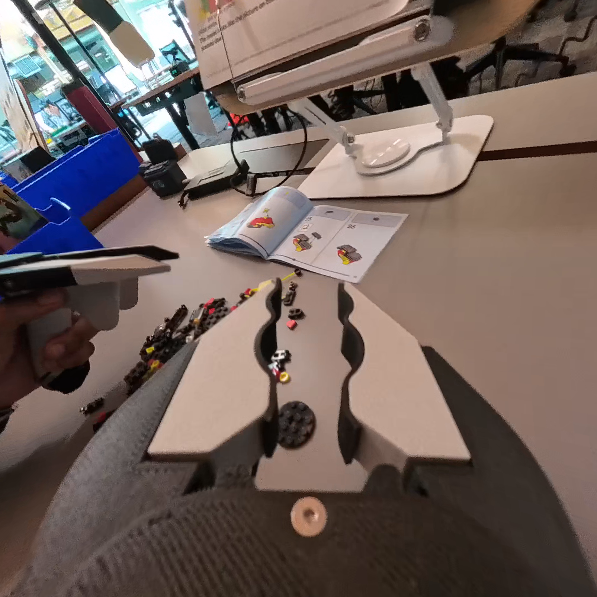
[request] Looking at this photo, what's the depth of pixel 101,454 (centimeters)? Roughly is fine. Answer in a sentence.
[reply] The z-distance from the camera to pixel 101,454 is 6cm.
[request] Is pixel 497,281 further away from the camera than pixel 356,284? Return a boolean.
[reply] false
[request] In the actual world, pixel 356,284 is how far from pixel 101,454 (centimeters)? Roughly is fine. Answer in a sentence.
[reply] The 3D distance between pixel 356,284 and pixel 101,454 comes to 24cm.
[request] Which is closest to the camera between pixel 134,429 and pixel 53,5? Answer in a sentence.
[reply] The nearer to the camera, of pixel 134,429 and pixel 53,5, is pixel 134,429.
[request] Between pixel 53,5 and pixel 497,281, how far is it (centimeters)? Roughly is fine. Answer in a sentence.
[reply] As the crow flies, pixel 497,281 to pixel 53,5 is 564cm.
[request] quick q: pixel 572,38 under 100cm from the cam? Return a boolean.
[reply] false
[request] What's the depth of pixel 426,334 in this frame (centimeters)? Roughly is fine. Answer in a sentence.
[reply] The depth of pixel 426,334 is 21cm.
[request] Find the distance between pixel 426,334 and pixel 572,38. (Unit: centimeters) Roughly is fine. Answer in a sentence.
[reply] The distance of pixel 426,334 from pixel 572,38 is about 293cm.
